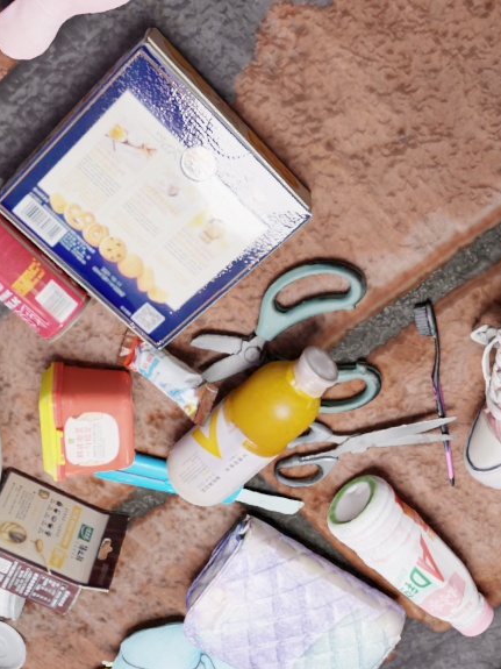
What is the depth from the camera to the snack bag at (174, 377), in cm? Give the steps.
Opposite edges: (122, 342), (208, 407)
True span across the line of sight ≈ 9.3 cm
Apparent span = √((208 - 122)² + (407 - 342)²) = 108 px
Focal length ≈ 1070 px
Depth = focal length · true span / apparent span = 1070 · 9.3 / 108 = 92.1 cm
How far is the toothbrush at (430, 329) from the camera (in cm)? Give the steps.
Opposite edges: (418, 302), (454, 484)
True span across the line of sight ≈ 16.3 cm
Apparent span = √((454 - 418)² + (484 - 302)²) = 186 px
Depth = focal length · true span / apparent span = 1070 · 16.3 / 186 = 93.8 cm
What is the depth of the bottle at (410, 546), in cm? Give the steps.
Opposite edges: (340, 489), (483, 632)
True span across the line of sight ≈ 19.0 cm
Apparent span = √((483 - 340)² + (632 - 489)²) = 202 px
Depth = focal length · true span / apparent span = 1070 · 19.0 / 202 = 100.6 cm
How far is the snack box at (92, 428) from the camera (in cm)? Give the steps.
Opposite edges: (60, 361), (60, 481)
True span across the line of sight ≈ 10.5 cm
Apparent span = 481 - 361 = 120 px
Depth = focal length · true span / apparent span = 1070 · 10.5 / 120 = 93.6 cm
